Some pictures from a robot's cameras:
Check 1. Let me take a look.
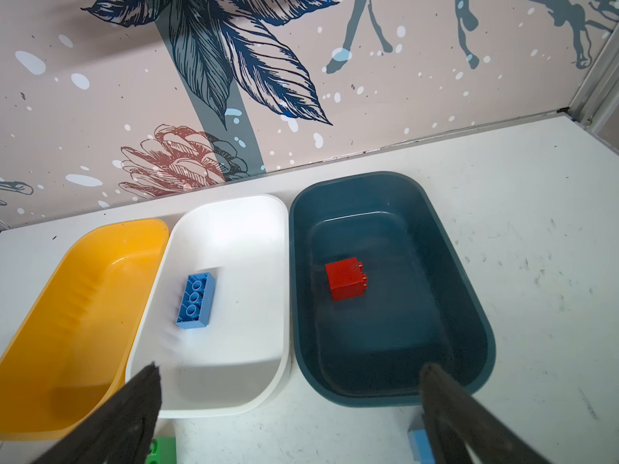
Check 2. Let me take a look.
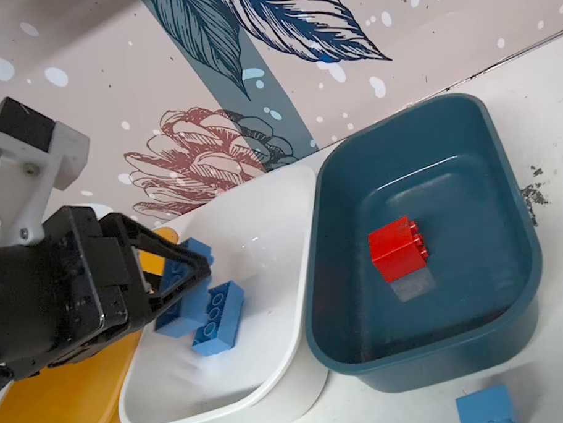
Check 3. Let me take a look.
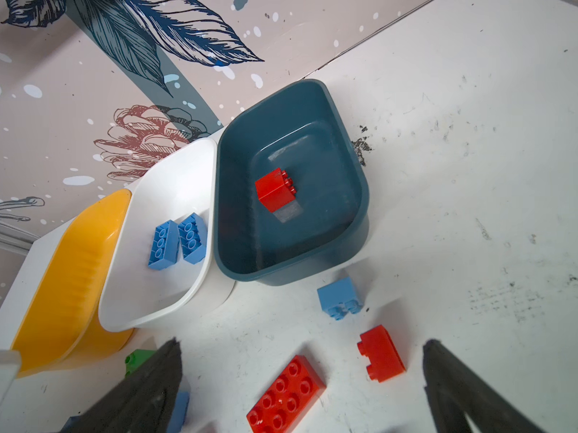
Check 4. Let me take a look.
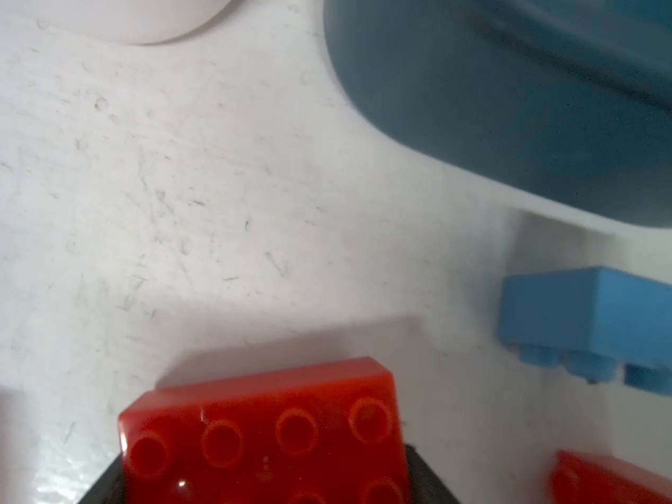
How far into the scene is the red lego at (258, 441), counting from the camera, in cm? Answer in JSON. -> {"value_cm": 7}
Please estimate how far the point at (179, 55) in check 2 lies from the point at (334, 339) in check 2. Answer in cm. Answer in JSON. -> {"value_cm": 41}
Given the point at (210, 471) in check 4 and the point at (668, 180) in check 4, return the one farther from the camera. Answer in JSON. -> {"value": "point at (668, 180) in check 4"}
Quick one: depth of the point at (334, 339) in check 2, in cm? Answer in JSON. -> {"value_cm": 30}
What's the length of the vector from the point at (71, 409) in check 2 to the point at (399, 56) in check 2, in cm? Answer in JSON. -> {"value_cm": 52}
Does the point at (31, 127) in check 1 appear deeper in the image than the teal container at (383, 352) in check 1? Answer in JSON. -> {"value": true}
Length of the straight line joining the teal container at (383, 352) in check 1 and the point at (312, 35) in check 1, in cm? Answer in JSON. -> {"value_cm": 41}
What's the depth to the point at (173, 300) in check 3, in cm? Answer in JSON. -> {"value_cm": 34}
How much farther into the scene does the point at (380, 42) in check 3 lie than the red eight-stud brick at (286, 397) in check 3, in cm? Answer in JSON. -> {"value_cm": 19}
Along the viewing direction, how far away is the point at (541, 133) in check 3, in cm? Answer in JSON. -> {"value_cm": 22}
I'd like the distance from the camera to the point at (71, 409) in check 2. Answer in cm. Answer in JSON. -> {"value_cm": 50}
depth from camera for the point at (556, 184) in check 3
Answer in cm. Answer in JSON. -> {"value_cm": 19}
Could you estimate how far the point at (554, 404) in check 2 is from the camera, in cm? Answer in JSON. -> {"value_cm": 21}
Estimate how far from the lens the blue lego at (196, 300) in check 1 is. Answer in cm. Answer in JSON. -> {"value_cm": 32}
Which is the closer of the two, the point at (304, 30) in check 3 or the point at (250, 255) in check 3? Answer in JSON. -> {"value": "point at (250, 255) in check 3"}
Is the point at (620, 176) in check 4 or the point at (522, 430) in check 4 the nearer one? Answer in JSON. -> {"value": "point at (620, 176) in check 4"}
